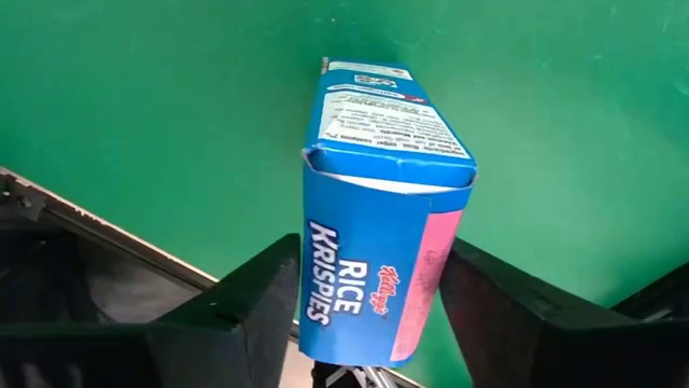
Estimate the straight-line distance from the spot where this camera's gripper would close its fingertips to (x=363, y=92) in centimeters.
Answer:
5.5

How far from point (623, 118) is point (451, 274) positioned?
0.575 feet

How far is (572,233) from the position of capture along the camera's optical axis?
9.13 inches

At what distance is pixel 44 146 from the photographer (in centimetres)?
21.1

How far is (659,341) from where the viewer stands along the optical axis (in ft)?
0.129

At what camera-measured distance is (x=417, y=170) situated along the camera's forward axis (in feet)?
0.267

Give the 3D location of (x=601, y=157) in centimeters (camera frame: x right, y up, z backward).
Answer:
(15.3, 2.1, -20.6)

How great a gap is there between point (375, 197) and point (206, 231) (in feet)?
0.616

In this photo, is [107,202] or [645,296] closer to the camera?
[107,202]

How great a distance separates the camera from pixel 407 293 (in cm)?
9.9

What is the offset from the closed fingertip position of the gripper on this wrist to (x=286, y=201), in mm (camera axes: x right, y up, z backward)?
(-47, 13, -117)

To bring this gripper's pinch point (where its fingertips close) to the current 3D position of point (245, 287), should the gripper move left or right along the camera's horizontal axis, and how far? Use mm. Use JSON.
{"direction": "left", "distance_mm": 30}

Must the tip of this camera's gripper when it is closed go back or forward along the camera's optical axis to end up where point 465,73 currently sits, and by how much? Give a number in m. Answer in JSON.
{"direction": "forward", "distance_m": 0.076}

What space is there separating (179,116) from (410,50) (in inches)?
5.25

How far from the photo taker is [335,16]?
0.172m

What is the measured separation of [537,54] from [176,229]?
0.242 metres

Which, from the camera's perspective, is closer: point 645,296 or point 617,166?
point 617,166

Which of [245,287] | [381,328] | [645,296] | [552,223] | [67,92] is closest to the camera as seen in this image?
[245,287]

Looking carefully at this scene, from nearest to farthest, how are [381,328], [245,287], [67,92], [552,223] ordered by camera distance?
[245,287] < [381,328] < [67,92] < [552,223]

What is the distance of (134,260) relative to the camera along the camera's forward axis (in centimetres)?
24.7

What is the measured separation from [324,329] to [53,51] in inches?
8.04

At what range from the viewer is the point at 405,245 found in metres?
0.090

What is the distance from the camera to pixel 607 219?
0.226 metres

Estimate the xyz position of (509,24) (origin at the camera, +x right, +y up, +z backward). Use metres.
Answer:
(0.083, 0.084, -0.172)

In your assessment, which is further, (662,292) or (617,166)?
(662,292)

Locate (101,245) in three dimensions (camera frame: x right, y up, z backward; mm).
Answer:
(-167, -36, -240)

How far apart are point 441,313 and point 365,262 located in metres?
0.209
